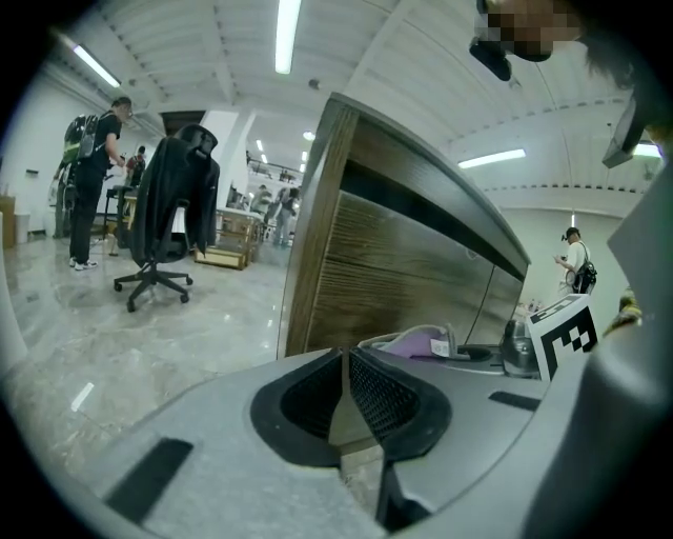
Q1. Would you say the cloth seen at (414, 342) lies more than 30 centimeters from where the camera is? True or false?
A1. false

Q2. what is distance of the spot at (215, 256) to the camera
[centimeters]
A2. Estimated at 173.7 centimeters.

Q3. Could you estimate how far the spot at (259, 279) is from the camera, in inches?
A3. 69.5 inches from the camera.

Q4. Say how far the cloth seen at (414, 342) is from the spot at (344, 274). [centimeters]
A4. Best guess: 10.3 centimeters.

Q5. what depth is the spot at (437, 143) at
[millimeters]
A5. About 2182 millimeters from the camera.

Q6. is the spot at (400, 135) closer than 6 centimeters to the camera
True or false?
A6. false

